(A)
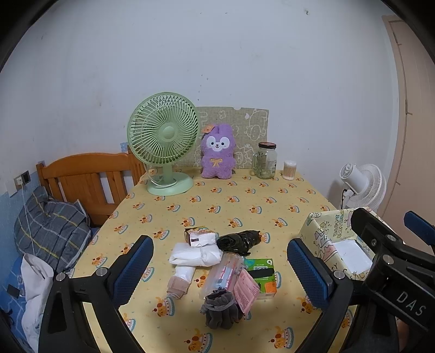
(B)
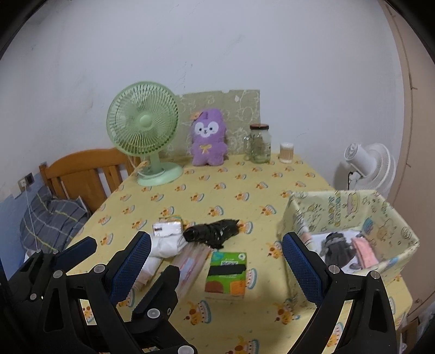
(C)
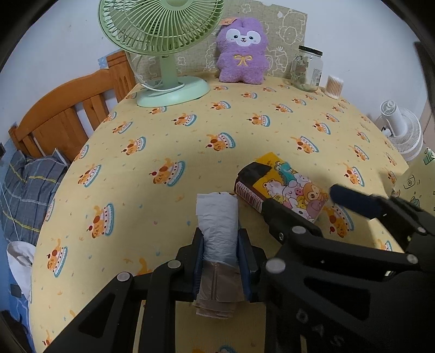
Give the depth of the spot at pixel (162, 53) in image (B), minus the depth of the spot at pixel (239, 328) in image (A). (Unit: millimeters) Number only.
327

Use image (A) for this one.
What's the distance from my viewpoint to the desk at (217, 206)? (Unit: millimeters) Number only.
480

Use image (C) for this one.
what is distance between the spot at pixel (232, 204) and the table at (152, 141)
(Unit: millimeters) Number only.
151

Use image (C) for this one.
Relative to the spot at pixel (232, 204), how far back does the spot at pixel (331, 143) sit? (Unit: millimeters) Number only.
87

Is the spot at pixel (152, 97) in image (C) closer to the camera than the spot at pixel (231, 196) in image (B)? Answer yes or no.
yes

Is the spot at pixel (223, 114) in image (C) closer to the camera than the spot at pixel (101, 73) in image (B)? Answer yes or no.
yes

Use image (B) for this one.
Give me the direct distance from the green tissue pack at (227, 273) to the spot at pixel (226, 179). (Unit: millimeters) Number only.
340

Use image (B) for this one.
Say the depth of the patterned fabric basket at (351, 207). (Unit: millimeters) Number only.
222

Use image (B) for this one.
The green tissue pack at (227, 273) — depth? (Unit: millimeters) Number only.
205

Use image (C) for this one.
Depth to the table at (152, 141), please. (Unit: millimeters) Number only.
208

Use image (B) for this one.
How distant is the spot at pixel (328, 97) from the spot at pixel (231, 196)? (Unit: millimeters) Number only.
656

